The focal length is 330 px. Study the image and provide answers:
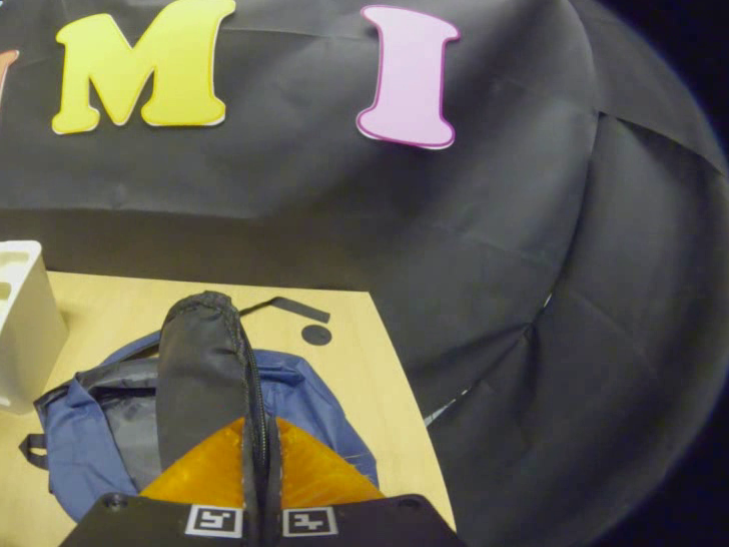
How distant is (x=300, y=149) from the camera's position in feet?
1.659

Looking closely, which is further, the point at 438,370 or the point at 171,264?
the point at 438,370

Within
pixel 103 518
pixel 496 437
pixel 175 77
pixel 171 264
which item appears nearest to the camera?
pixel 103 518

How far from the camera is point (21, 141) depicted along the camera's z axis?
34.0 centimetres

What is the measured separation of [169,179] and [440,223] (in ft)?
1.630

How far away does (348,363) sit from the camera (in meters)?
0.547

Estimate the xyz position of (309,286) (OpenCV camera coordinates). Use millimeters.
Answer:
(-117, 29, 707)

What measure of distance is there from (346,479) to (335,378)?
17.26 inches

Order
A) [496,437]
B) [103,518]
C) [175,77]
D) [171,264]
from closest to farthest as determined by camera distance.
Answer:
[103,518], [175,77], [171,264], [496,437]

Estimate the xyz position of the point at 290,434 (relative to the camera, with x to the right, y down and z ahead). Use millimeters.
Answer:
(-26, 73, 116)

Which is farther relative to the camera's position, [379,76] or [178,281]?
[178,281]

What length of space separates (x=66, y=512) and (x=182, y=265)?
1.839 feet

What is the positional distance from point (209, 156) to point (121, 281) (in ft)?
1.235

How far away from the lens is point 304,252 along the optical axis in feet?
2.101

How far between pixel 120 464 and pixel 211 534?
34.5cm

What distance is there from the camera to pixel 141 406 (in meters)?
0.318

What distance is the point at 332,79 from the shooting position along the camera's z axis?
1.471 feet

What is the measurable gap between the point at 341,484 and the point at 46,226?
0.767 meters

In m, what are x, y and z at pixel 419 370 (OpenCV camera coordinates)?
(0.151, 0.268, 0.809)

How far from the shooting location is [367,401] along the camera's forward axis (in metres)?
0.477

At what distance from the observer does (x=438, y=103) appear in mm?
486

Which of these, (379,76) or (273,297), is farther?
(273,297)

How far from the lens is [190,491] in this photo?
67 mm
